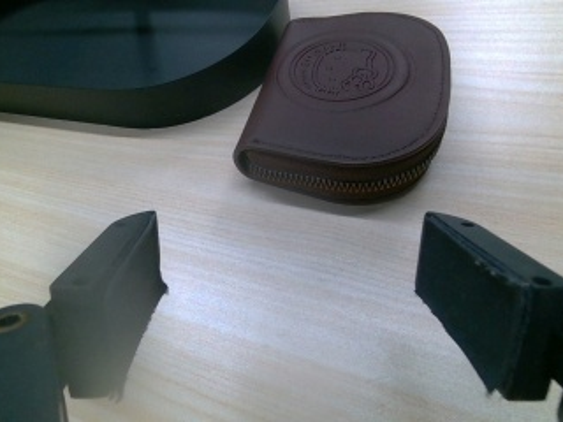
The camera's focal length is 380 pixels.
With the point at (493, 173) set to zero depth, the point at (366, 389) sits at -40 millimeters.
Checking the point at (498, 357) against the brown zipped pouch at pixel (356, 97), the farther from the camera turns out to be the brown zipped pouch at pixel (356, 97).
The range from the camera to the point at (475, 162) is 175 millimeters.
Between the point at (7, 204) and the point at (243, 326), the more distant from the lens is the point at (7, 204).
